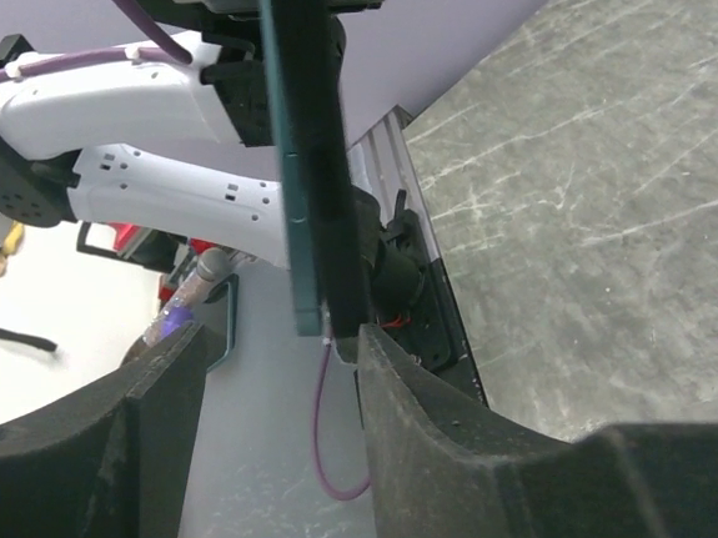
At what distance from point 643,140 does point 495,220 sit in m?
0.133

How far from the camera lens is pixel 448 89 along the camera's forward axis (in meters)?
0.723

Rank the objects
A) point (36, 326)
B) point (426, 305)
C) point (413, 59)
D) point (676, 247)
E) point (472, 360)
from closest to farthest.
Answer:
point (676, 247) → point (472, 360) → point (426, 305) → point (413, 59) → point (36, 326)

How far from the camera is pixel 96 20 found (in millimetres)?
584

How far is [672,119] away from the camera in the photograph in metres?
0.439

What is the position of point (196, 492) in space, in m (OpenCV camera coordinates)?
(-0.206, 0.284, 0.669)

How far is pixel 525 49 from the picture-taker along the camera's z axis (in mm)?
602

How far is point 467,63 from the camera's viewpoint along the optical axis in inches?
27.44

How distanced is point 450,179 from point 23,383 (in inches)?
94.25

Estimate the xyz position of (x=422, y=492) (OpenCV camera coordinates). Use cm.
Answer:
(0.8, 3.0, 7.3)

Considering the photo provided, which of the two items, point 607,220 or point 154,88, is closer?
point 154,88

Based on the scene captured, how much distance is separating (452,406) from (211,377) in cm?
73.1

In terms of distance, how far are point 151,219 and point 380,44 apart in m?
0.389

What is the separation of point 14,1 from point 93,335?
2.329m

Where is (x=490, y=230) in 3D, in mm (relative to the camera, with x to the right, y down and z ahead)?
(120, -36, 521)

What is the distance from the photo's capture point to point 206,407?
74.5 centimetres

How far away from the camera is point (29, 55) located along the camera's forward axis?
0.361 m

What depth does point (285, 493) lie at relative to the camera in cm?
54.9

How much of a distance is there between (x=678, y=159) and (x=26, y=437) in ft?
1.511

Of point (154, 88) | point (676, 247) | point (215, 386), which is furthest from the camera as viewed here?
point (215, 386)

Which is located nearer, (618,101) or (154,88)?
(154,88)

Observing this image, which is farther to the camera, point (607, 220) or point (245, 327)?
point (245, 327)

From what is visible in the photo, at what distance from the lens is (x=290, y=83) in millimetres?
111
